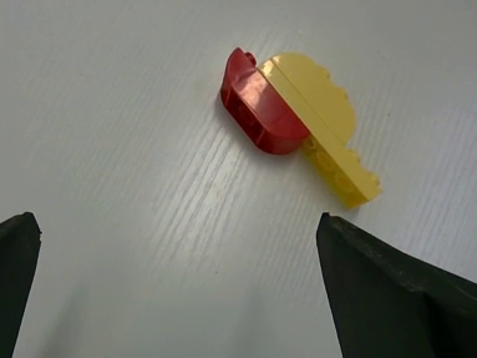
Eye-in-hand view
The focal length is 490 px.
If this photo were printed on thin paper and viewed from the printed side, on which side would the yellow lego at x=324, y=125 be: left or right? Right
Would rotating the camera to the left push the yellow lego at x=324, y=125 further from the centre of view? Yes
